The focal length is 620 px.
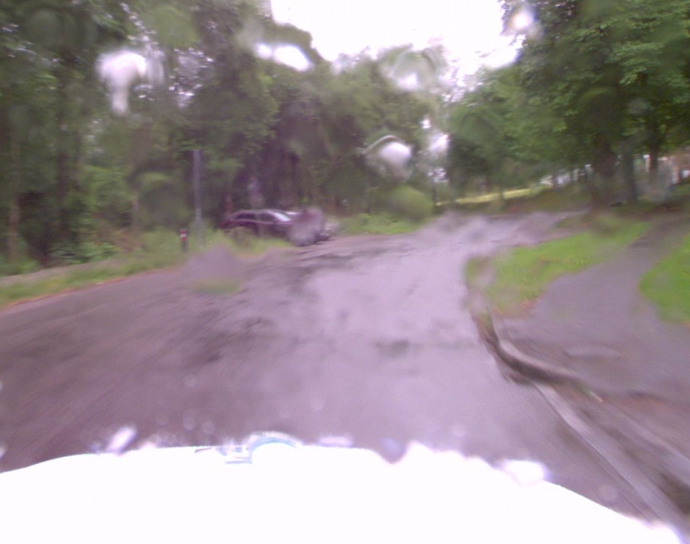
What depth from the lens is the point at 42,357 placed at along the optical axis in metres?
6.32

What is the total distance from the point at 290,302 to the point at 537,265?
5.47 meters

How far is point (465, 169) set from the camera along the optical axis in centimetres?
6644

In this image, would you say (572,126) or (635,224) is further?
(572,126)

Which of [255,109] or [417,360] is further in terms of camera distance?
[255,109]

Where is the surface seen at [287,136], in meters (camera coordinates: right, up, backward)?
(-4.49, 10.03, -45.59)

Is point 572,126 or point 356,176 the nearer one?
point 572,126

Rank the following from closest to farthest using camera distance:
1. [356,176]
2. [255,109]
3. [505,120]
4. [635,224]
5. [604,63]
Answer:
[635,224] → [604,63] → [255,109] → [356,176] → [505,120]

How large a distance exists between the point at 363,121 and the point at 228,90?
10.9 meters

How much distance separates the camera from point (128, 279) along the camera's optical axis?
44.4 feet

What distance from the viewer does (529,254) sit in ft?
52.3

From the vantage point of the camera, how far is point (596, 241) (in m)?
17.3

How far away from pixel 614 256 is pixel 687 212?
13.0 m

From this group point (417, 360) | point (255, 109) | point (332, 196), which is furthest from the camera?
point (332, 196)

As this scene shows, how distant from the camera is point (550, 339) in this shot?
6.96 m

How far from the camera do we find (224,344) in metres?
7.08

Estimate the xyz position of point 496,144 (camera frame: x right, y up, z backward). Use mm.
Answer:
(13821, 12220, -61780)

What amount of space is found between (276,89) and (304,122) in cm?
351

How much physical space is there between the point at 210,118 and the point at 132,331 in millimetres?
35911

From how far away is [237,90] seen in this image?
44.1 meters

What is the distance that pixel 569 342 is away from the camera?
6709mm

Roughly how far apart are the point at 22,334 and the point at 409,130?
4805cm

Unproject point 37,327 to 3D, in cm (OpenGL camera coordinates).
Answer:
(-410, -75, -776)
